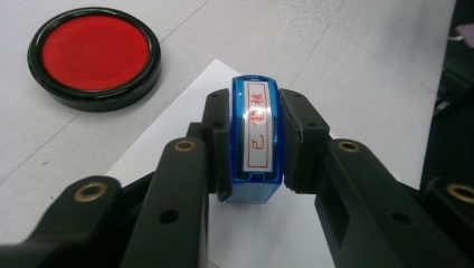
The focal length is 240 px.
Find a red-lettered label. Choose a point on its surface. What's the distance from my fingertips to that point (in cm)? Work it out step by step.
Where the fingertips would meet: at (247, 123), depth ≈ 10.8 cm
Red-lettered label: at (257, 130), depth ≈ 9.0 cm
Forward = object depth - fingertip depth = 9.0 - 10.8 = -1.8 cm
Right of the fingertips ≈ 0.3 cm
Down from the fingertips ≈ 0.3 cm
Total distance = sqrt(forward^2 + right^2 + down^2) = sqrt((-1.8)^2 + 0.3^2 + 0.3^2) = 1.8 cm
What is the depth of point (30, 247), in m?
0.039
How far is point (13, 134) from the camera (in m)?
0.123
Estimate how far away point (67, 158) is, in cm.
12.3
